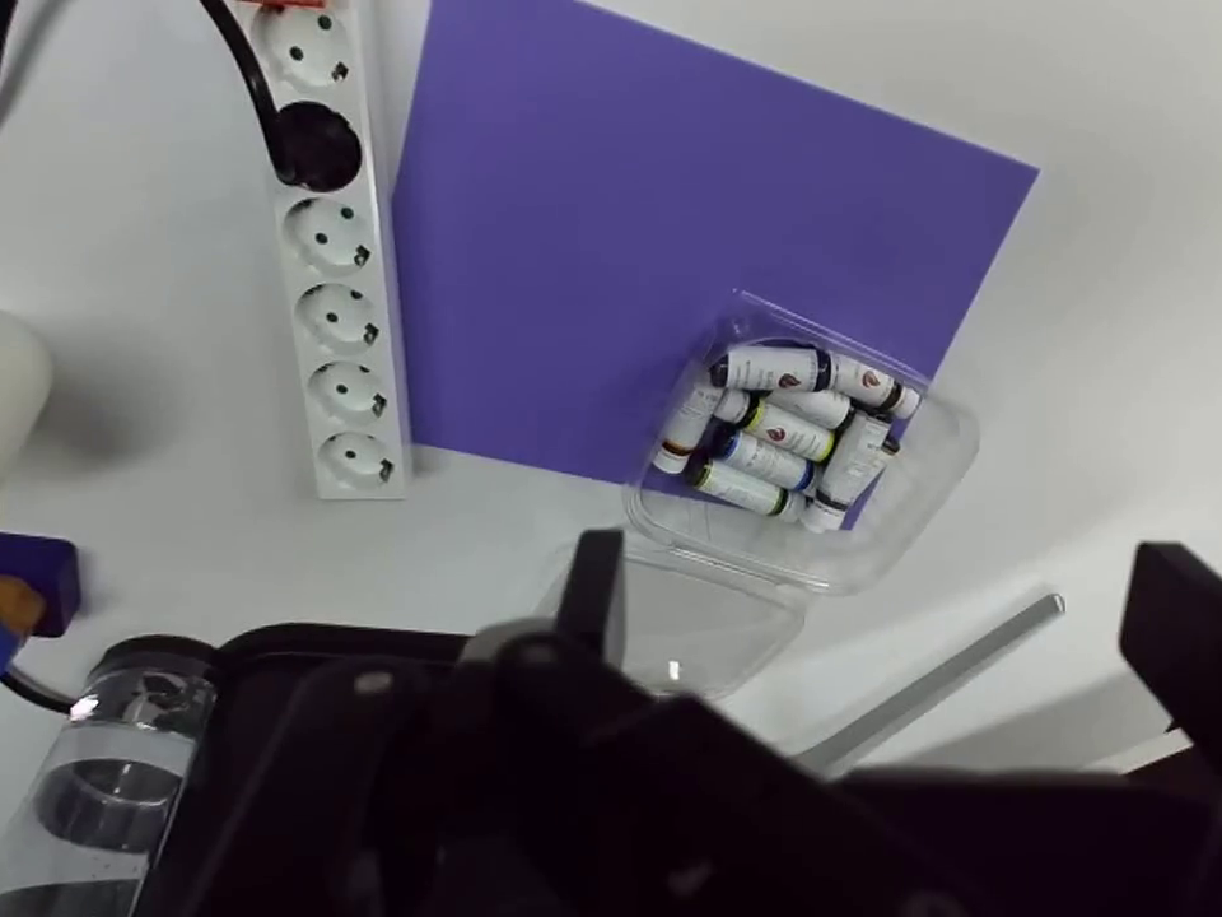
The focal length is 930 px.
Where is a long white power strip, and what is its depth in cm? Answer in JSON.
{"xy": [312, 42], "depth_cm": 40.3}
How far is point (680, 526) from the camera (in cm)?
61.2
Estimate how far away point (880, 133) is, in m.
0.496
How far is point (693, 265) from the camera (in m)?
0.519
